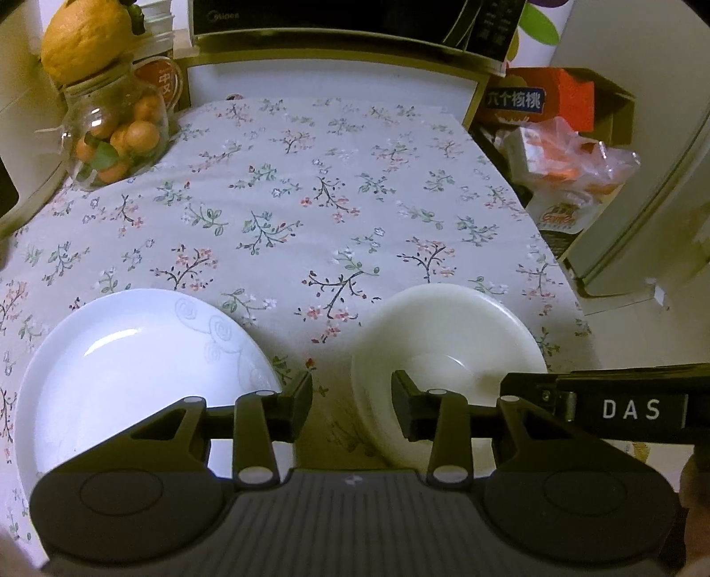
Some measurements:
As for the spot at (142,297) and the cream bowl seen at (448,355), the farther away is the cream bowl seen at (448,355).
Between the microwave seen at (355,21) and the white plate seen at (133,377), the nearer to the camera turns out to be the white plate.
The spot at (298,225) is at a depth of 277 mm.
The spot at (419,147) sits 393 mm from the camera.
In this image, the depth of the spot at (158,307) is roughly 171 mm.
Relative to the camera, the spot at (601,313) sits at a depth of 725 mm.
Seen from the camera, the spot at (237,275) lies at a depth of 241 mm.
